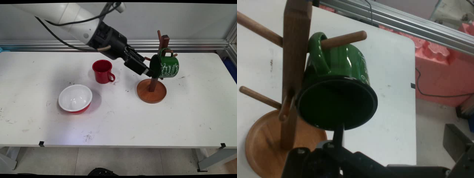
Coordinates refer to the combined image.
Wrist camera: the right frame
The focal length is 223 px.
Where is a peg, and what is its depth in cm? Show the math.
Pixel: (344, 39)
Endpoints: (322, 45), (366, 34)
Apparent span = sqrt((366 - 322)^2 + (45 - 34)^2) = 45 px
True span: about 4.5 cm
Distance from the camera = focal length * true span / apparent span = 223 * 4.5 / 45 = 22.3 cm
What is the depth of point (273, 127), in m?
0.441
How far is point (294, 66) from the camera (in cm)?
23.7
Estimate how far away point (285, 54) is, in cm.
22.3
